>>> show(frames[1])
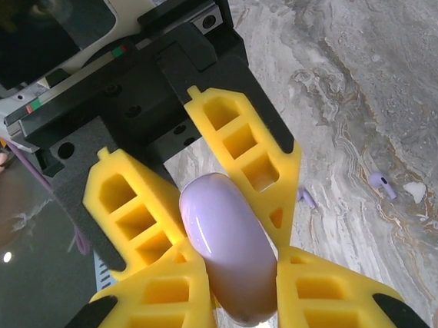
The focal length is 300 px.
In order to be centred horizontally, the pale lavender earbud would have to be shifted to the left.
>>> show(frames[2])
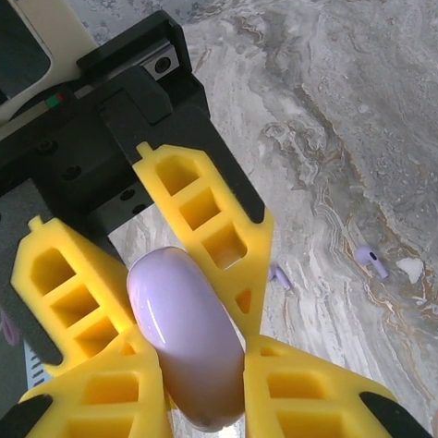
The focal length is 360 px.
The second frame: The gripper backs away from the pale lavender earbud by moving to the left.
